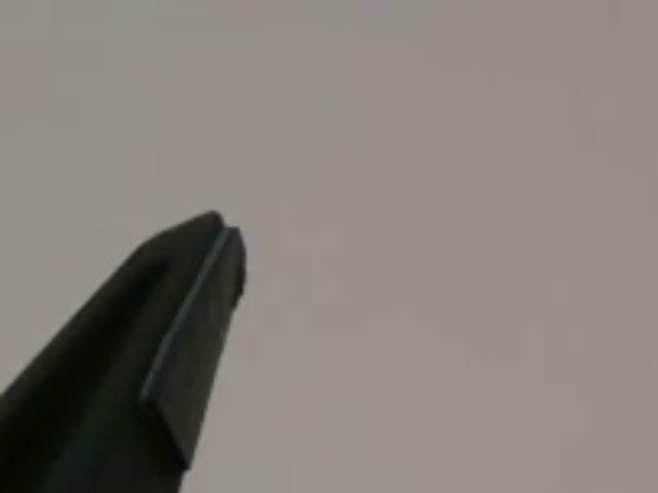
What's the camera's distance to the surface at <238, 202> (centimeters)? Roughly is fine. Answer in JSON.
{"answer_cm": 50}
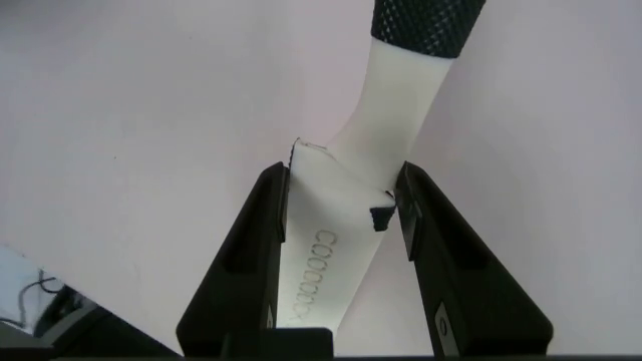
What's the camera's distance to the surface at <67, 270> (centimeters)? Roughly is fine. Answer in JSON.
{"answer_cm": 22}
